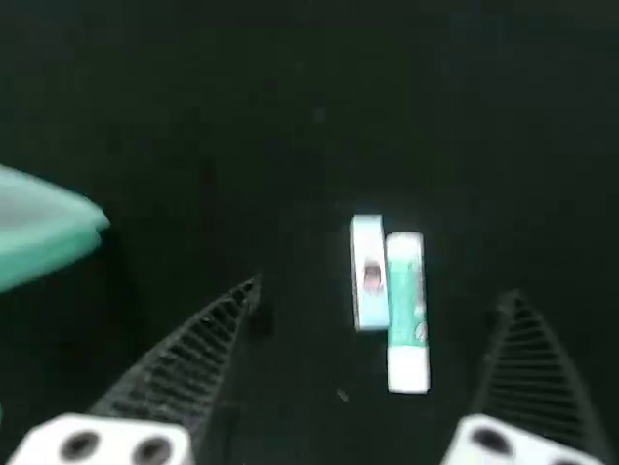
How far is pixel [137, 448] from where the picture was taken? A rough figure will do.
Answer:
7cm
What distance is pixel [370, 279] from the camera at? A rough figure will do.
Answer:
25cm
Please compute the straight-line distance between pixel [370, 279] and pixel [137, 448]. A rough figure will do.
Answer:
19cm
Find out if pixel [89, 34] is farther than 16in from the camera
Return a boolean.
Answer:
false
